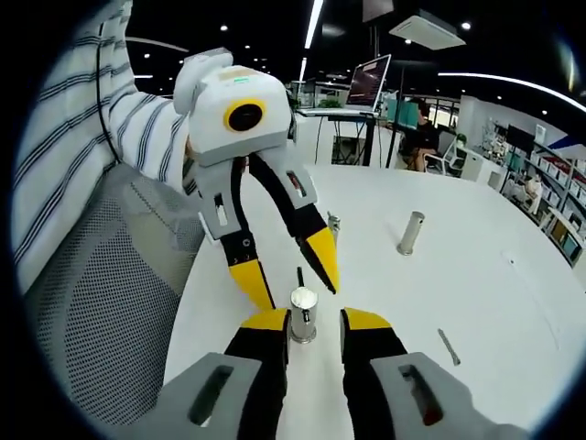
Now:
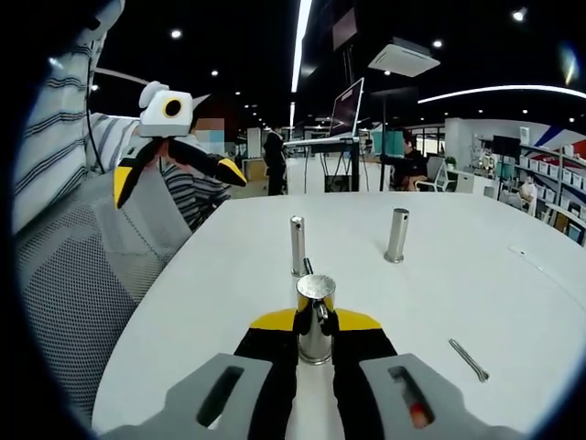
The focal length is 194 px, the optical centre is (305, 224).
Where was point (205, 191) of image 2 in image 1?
hidden
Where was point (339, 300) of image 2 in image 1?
[360, 286]
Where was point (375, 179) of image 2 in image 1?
[385, 145]
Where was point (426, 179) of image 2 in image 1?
[435, 153]
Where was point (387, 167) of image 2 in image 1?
[398, 134]
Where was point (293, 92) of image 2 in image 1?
[306, 48]
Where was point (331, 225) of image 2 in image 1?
[351, 207]
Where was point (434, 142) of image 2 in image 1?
[447, 115]
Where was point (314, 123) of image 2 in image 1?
[325, 79]
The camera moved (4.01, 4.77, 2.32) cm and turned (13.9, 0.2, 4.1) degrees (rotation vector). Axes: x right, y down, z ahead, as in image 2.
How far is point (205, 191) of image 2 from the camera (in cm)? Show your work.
Same point in image 1: hidden, so can't triangulate
Depth ≈ 72.1 cm
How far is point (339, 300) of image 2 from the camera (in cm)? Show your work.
Same point in image 1: (360, 286)
Lens distortion: small
Without the rotation = (360, 286) rotated by (-13.9, -0.2, -4.1) degrees = (372, 338)
Shift in y = 338 − 300 = 38 px
Pixels from centre = 338 − 224 = 114 px
Depth = (focal length × move down − pixels from centre × move ahead) / shift = (194 × 4.77 − 114 × 2.32) / 38 = (925.38 − 264.48) / 38 = 660.9 / 38 = 17.4 cm
